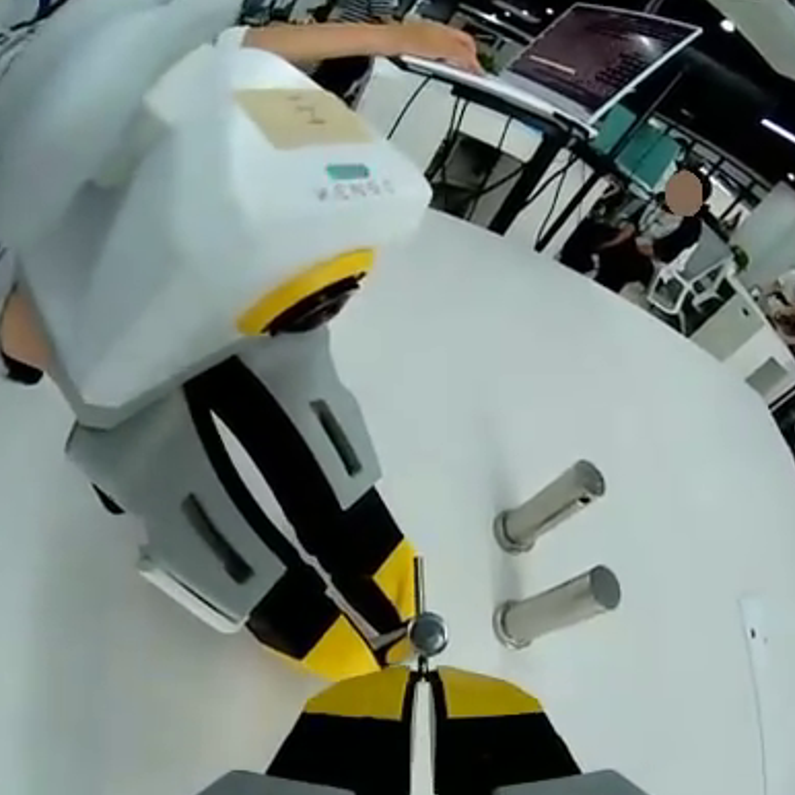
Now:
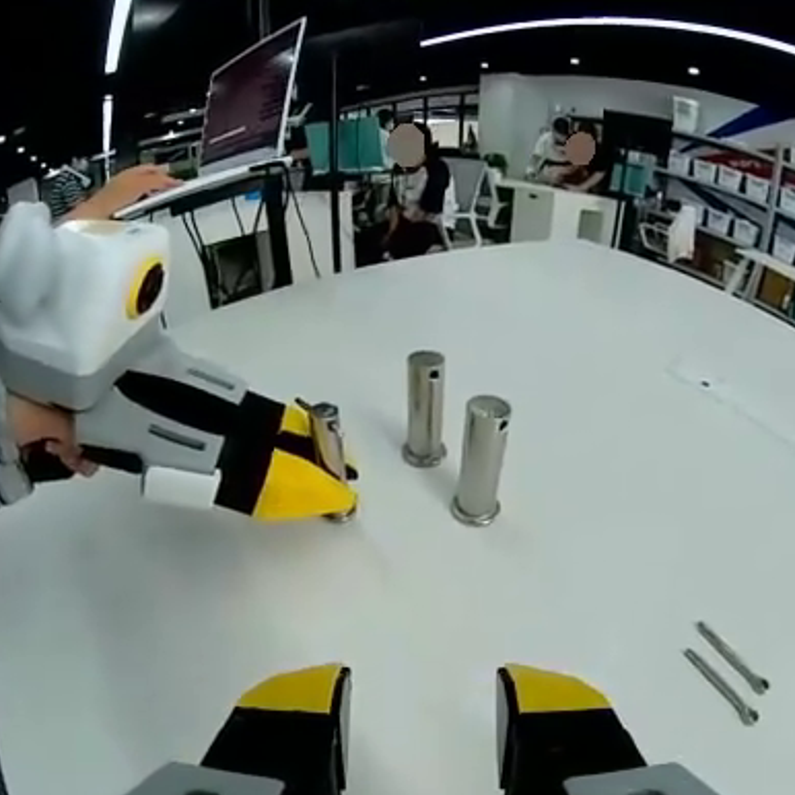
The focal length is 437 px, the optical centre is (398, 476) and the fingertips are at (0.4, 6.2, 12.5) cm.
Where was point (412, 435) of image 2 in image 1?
[518, 516]
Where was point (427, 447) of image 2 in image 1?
[521, 536]
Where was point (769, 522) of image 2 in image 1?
out of view
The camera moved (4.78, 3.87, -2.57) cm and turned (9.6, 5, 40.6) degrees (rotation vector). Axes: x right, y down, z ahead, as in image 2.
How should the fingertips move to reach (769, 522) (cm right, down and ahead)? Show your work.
In image 1: out of view, so can't triangulate
Depth by eye ≈ 20.9 cm
Right of the camera ≈ 24.5 cm
Down from the camera ≈ 3.0 cm
Offset = (right, down, depth) − fingertips = (24.5, 3.0, 20.9) − (0.4, 6.2, 12.5) = (24.1, -3.2, 8.4) cm
Is that point where the fingertips would close? no
